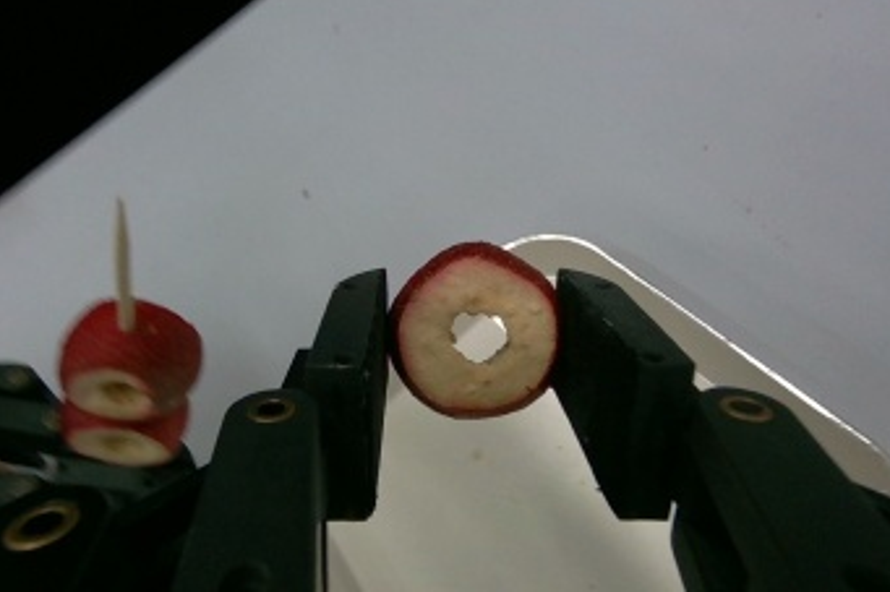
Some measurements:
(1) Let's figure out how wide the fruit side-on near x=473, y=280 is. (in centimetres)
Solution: 2.3cm
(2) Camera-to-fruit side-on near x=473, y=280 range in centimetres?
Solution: 7.9cm
